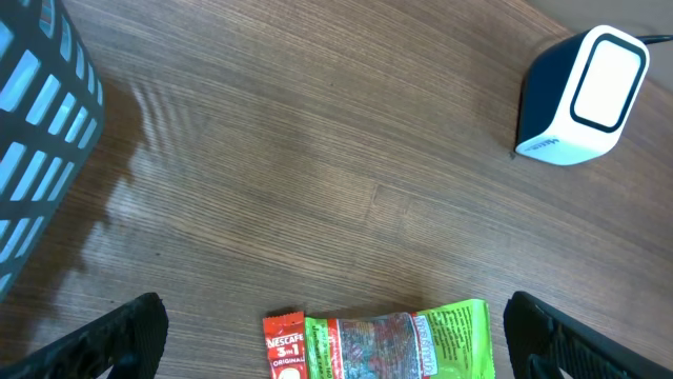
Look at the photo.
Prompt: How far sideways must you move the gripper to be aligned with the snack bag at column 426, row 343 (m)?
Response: Right: 0.075 m

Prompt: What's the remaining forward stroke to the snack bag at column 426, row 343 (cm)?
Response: About 13.0 cm

